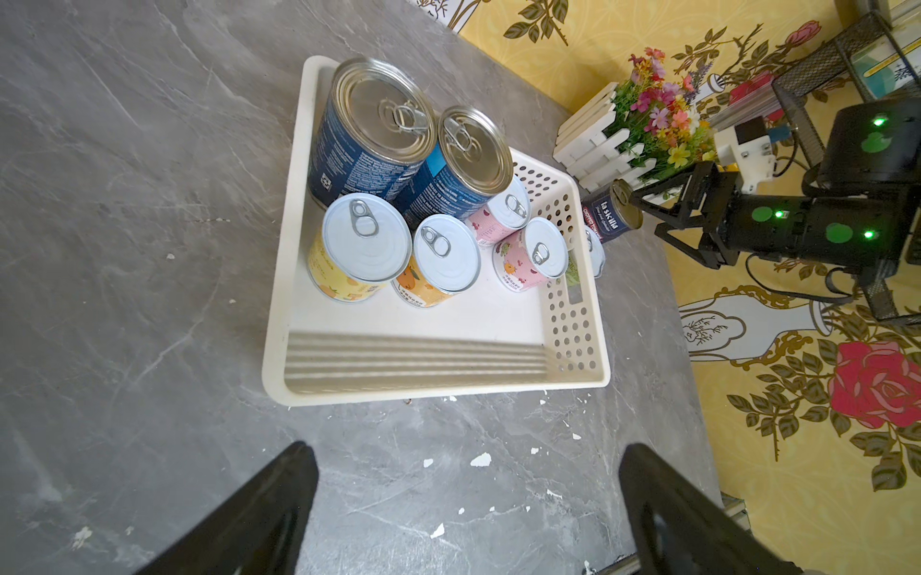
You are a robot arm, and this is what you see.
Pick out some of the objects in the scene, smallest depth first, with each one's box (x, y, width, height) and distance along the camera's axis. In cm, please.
yellow tin can: [307, 193, 105, 109], 26.3 cm
yellow tin can: [392, 214, 89, 94], 30.7 cm
pink tin can: [465, 178, 66, 70], 37.7 cm
white plastic basket: [262, 56, 348, 350], 38.6 cm
pink tin can: [492, 218, 76, 74], 38.6 cm
white picket fence planter: [553, 82, 103, 111], 56.2 cm
black mesh organizer: [772, 11, 149, 155], 58.4 cm

